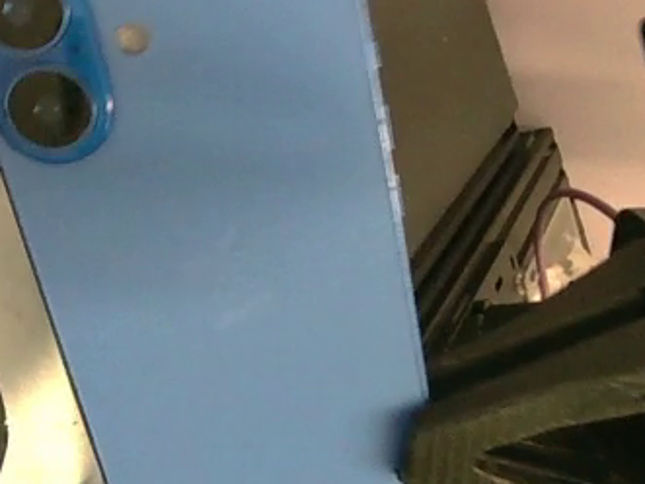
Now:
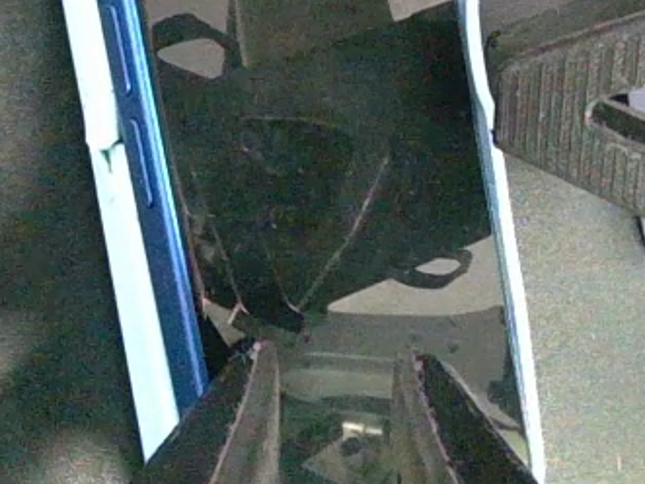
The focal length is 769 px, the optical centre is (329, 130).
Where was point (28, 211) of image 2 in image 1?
out of view
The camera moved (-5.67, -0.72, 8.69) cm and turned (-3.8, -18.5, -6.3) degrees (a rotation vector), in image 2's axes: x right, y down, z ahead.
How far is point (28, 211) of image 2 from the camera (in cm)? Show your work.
Match in image 1: out of view, so can't triangulate
Depth by eye ≈ 10.1 cm
